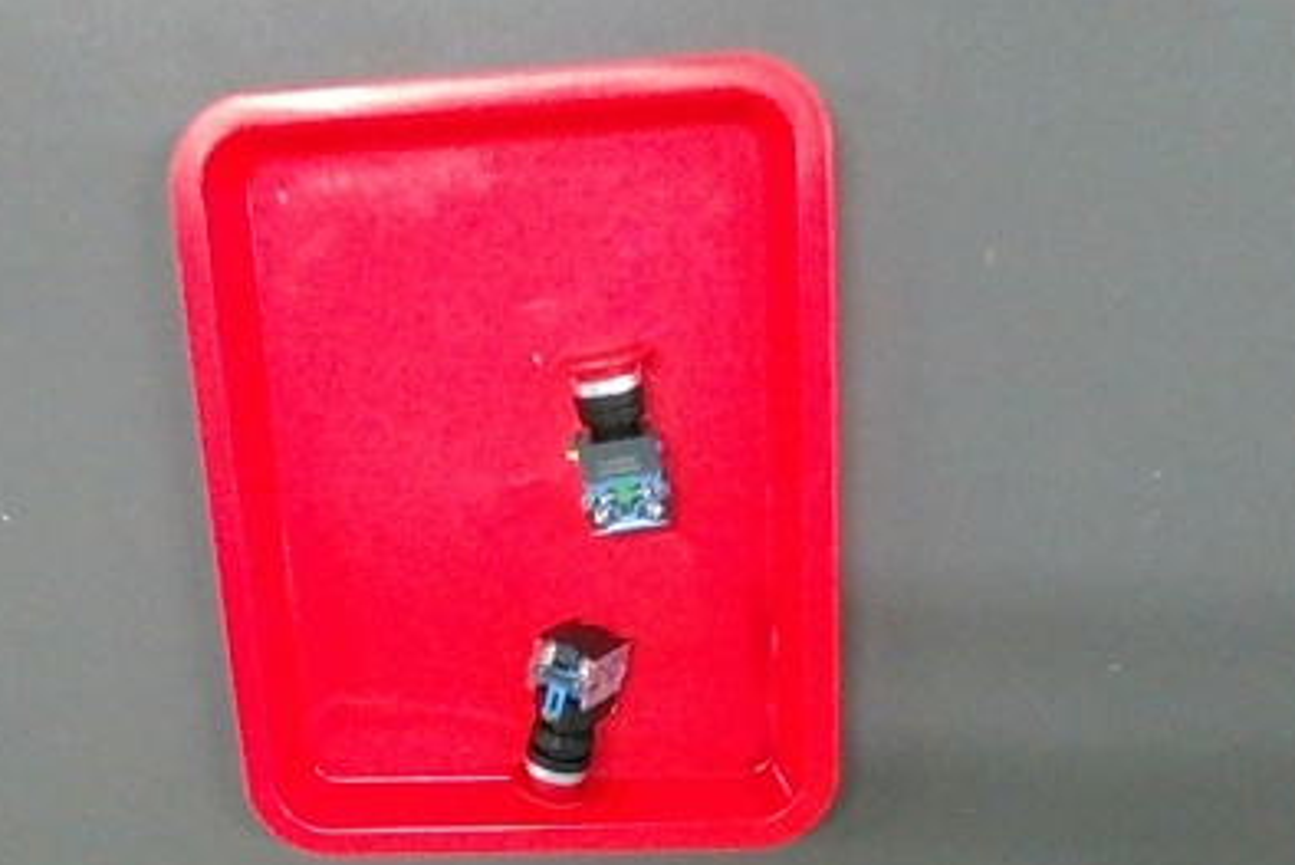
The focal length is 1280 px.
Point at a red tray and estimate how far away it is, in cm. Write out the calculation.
Position in the image: (412, 254)
Endpoints: (497, 76), (531, 851)
Span in the image = sqrt((531 - 497)**2 + (851 - 76)**2) = 776 px
Physical span ~ 33.5 cm
Distance = focal length * physical span / span in the image = 1280 * 33.5 / 776 = 55.3 cm
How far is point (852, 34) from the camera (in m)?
0.51
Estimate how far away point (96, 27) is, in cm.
53.4
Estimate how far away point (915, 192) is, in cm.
51.8
